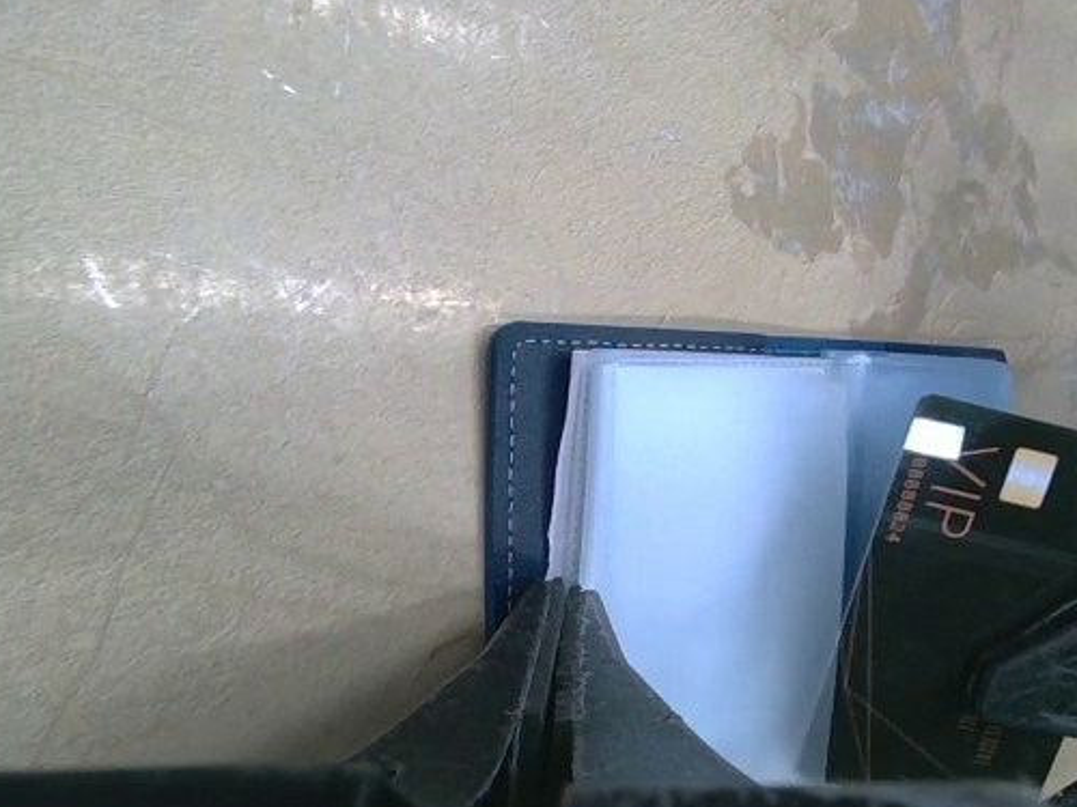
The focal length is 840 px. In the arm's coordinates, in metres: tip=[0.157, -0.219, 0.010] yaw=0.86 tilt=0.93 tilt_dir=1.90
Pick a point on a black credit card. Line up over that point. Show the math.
Black credit card: at (959, 590)
Going straight down, the gripper lands at: (542, 598)
Offset right in the image: about 0.081 m
Offset up in the image: about -0.003 m
Image right, in the arm's axes = (cos(yaw), sin(yaw)) = (cos(0.86), sin(0.86)) = (0.652, 0.758)
Image up, in the arm's axes = (-sin(yaw), cos(yaw)) = (-0.758, 0.652)
Move = offset right * image right + offset up * image up = 0.081 * (0.652, 0.758) + (-0.003) * (-0.758, 0.652) = (0.055, 0.059) m
New position = tip + move = (0.157, -0.219) + (0.055, 0.059) = (0.212, -0.160) m
Distance to move = sqrt(0.055^2 + 0.059^2) = 0.081 m
Lined up before moving (within 0.02 m)? 0.081 >= 0.02, so no
